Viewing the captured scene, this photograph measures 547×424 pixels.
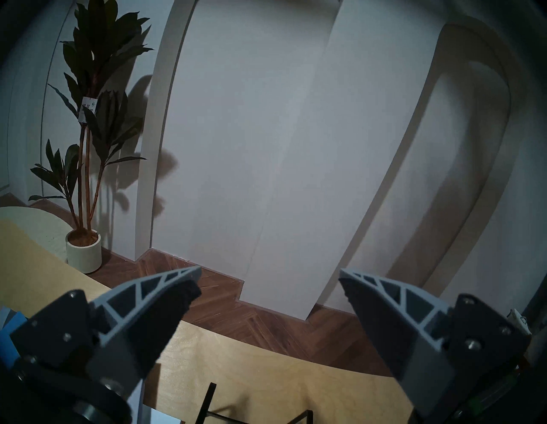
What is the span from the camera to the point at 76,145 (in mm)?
1044

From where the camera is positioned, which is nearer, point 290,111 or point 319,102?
point 319,102

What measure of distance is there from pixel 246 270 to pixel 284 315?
0.413 metres

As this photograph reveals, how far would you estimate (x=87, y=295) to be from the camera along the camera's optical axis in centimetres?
34.4

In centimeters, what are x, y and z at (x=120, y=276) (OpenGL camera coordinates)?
(-96.8, -41.7, -123.1)

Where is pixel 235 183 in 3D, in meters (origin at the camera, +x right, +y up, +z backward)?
(-0.223, 0.181, -1.310)

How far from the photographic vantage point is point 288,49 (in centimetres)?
100.6

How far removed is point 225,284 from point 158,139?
108.0 cm

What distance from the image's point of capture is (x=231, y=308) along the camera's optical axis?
1.320 metres

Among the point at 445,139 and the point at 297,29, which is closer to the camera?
the point at 297,29

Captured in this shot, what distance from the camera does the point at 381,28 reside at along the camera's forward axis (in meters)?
0.770

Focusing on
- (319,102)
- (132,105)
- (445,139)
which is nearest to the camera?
(319,102)

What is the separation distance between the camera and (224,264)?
1551 millimetres

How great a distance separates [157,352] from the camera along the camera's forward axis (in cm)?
7.2

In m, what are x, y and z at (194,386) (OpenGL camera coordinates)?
(-0.119, -0.275, -0.285)

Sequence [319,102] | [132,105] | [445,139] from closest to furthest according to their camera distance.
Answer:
[319,102], [132,105], [445,139]

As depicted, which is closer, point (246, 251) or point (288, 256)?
point (288, 256)

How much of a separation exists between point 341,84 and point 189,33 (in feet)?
2.960

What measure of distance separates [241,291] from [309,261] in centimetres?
51.8

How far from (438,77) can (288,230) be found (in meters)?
1.241

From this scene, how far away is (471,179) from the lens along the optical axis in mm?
1128

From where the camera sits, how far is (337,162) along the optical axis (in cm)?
101.9

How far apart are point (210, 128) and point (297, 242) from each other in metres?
0.850
